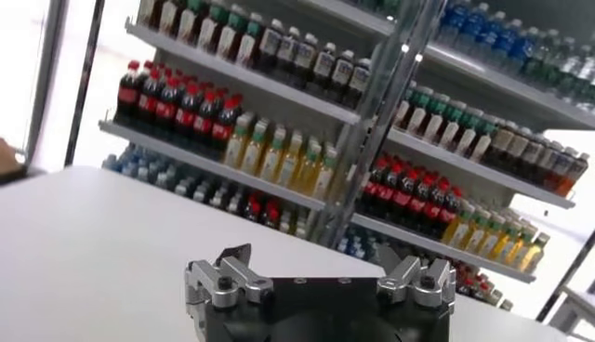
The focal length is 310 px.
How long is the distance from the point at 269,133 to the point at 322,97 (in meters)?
0.246

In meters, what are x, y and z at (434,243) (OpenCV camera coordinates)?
(0.564, 0.276, 1.259)

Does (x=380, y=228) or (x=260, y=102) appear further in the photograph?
(x=260, y=102)

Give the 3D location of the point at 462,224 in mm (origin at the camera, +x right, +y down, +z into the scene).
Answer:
(683, 201, 1265)

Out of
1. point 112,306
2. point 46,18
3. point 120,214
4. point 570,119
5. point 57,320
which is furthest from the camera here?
point 46,18

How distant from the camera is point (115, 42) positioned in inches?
60.75

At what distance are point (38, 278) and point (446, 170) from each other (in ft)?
5.284

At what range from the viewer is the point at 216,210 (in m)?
0.638

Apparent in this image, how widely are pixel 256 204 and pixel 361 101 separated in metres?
0.577

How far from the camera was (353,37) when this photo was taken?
1303 mm

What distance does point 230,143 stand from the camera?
116.0cm

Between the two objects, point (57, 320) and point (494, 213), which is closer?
point (57, 320)

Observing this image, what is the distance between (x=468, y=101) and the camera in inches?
58.07

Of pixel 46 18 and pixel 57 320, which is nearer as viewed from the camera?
pixel 57 320

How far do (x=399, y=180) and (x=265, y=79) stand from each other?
656mm

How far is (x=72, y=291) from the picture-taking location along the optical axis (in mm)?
337

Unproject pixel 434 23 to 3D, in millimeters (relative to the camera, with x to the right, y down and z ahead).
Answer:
(439, -488, 976)

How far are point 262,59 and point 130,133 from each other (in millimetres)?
556

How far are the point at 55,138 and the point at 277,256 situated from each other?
182.9 cm

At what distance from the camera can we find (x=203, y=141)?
1.167 meters

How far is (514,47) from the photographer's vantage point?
1.182 metres

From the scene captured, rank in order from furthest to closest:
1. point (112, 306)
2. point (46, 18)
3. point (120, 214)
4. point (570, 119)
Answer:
point (46, 18) → point (570, 119) → point (120, 214) → point (112, 306)

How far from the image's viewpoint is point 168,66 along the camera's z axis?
4.577 feet
